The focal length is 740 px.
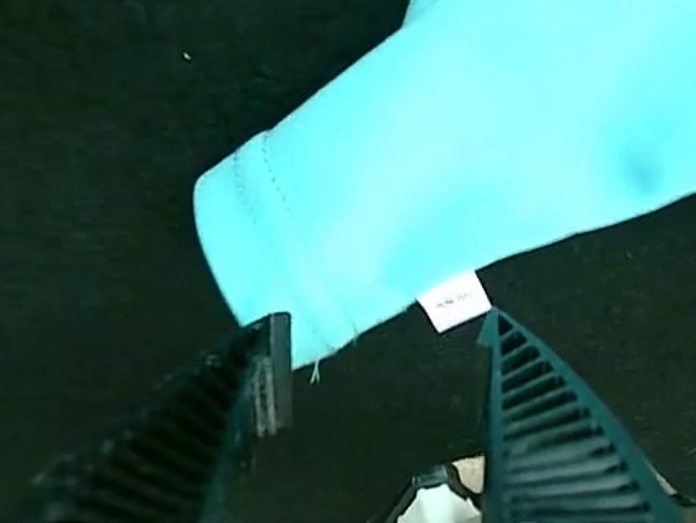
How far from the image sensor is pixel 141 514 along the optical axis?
0.087 m

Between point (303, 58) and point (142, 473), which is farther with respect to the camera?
point (303, 58)

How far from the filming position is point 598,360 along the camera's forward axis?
0.657ft

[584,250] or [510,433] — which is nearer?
[510,433]

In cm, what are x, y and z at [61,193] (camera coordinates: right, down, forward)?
(-6.4, -1.5, 16.5)

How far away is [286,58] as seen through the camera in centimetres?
15.2

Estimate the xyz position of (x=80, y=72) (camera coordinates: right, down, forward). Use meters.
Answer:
(-0.054, -0.038, 0.149)

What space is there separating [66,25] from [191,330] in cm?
8.0

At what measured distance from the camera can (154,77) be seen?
15.1 centimetres

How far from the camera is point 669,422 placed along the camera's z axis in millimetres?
216

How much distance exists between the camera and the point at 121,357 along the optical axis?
7.66 inches

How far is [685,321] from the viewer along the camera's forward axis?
0.193 meters

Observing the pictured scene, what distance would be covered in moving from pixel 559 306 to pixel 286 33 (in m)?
0.096

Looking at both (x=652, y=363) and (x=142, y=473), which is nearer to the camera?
(x=142, y=473)

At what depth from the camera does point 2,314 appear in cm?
18.4

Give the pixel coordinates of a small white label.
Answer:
(455, 299)

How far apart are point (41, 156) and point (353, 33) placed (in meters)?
0.071
